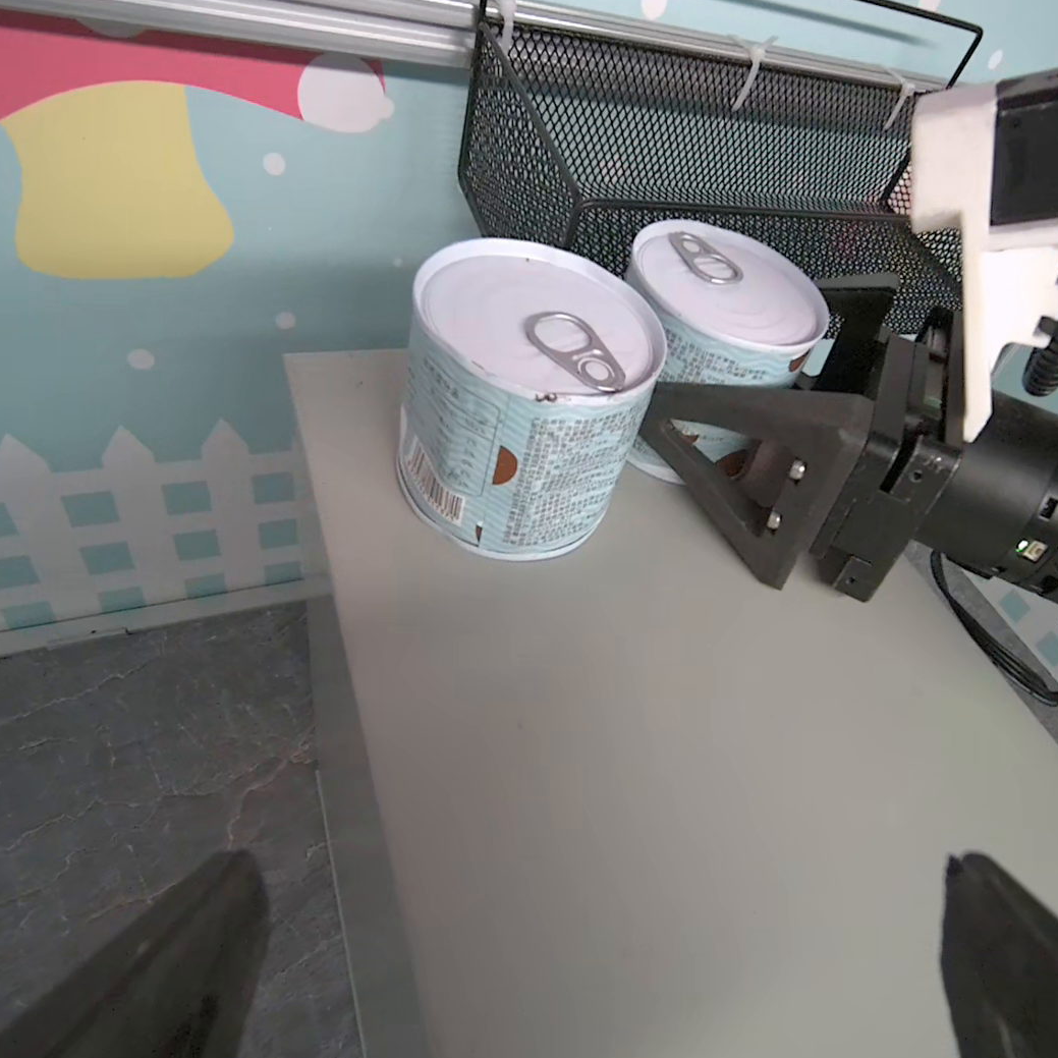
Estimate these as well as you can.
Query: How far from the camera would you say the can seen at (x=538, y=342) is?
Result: 19.0 cm
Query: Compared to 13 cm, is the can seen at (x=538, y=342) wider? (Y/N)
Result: N
